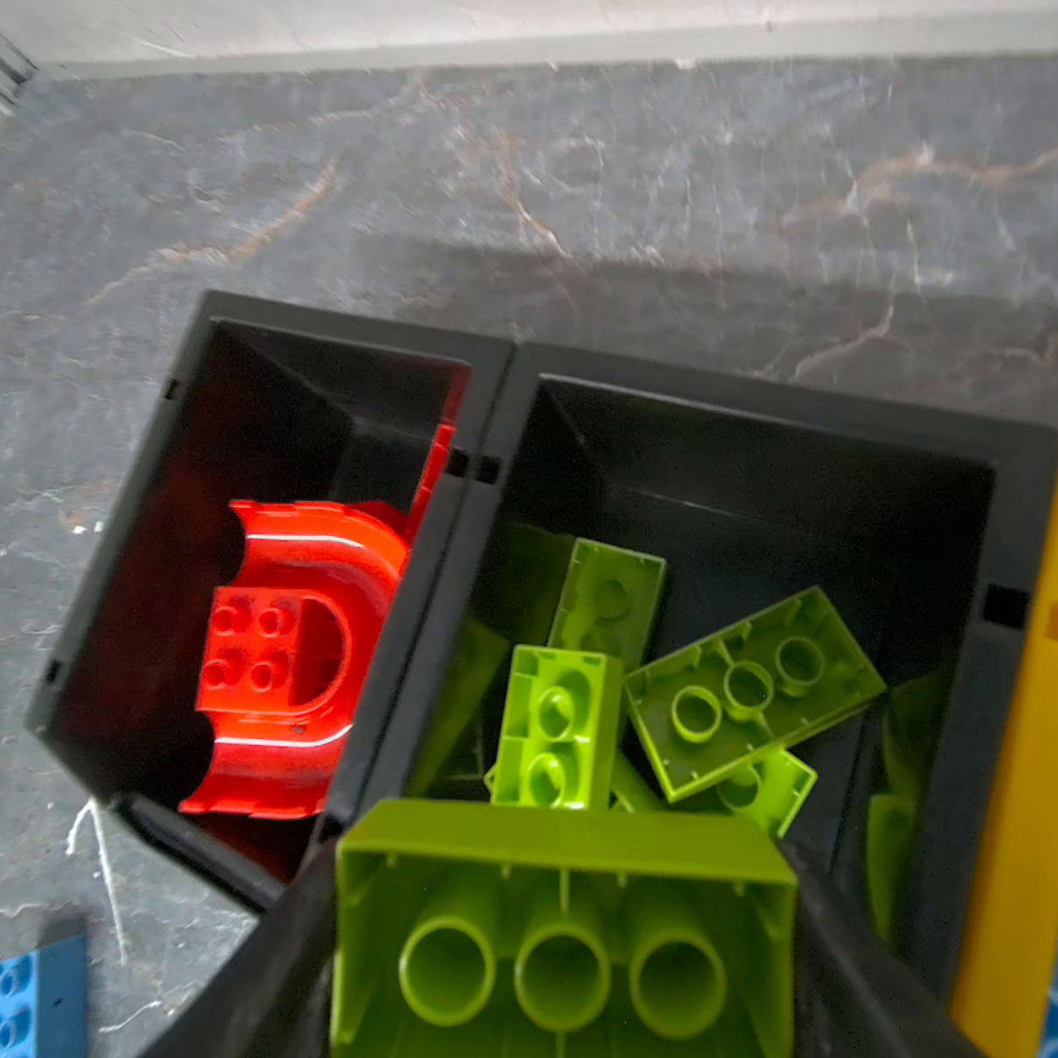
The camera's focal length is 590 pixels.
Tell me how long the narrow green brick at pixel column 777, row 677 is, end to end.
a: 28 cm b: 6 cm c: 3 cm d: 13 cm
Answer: b
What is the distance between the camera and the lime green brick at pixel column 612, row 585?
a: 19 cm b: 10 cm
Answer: a
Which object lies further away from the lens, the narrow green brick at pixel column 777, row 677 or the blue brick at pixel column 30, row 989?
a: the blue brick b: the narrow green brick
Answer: a
